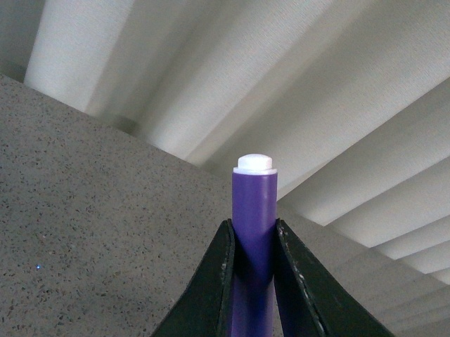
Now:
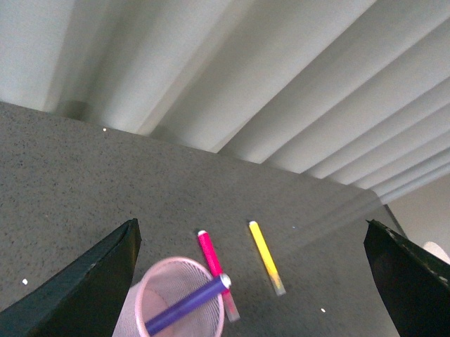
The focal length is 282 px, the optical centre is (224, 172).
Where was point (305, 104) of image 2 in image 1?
[397, 156]
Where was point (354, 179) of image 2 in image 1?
[434, 268]
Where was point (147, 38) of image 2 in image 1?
[223, 39]
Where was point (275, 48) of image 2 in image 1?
[378, 74]
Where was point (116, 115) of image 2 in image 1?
[166, 134]
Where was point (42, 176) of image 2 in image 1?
[57, 183]
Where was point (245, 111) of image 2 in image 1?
[322, 152]
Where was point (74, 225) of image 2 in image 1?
[78, 258]
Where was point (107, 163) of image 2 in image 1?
[143, 185]
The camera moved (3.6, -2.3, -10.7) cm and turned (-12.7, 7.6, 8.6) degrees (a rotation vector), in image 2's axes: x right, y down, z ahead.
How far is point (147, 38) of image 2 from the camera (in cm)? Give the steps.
Match in image 1: (223, 39)
Lens distortion: small
With the camera's turn undone = (223, 39) rotated by (12.7, -7.6, -8.6) degrees = (154, -46)
Parallax in y = -46 − 38 = -84 px
Pixels from centre = -46 − 172 = -218 px
Depth = (focal length × move down − pixels from centre × move ahead) ÷ parallax = (282 × (-2.3) − (-218) × (-10.7)) ÷ (-84) = (-648.6 − 2332.6) ÷ (-84) = -2981.2 ÷ (-84) = 35.5 cm
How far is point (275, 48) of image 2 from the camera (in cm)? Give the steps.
Match in image 1: (378, 74)
Lens distortion: small
With the camera's turn undone = (378, 74) rotated by (12.7, -7.6, -8.6) degrees = (325, -16)
Parallax in y = -16 − 48 = -64 px
Pixels from centre = -16 − 172 = -188 px
Depth = (focal length × move down − pixels from centre × move ahead) ÷ parallax = (282 × (-2.3) − (-188) × (-10.7)) ÷ (-64) = (-648.6 − 2011.6) ÷ (-64) = -2660.2 ÷ (-64) = 41.6 cm
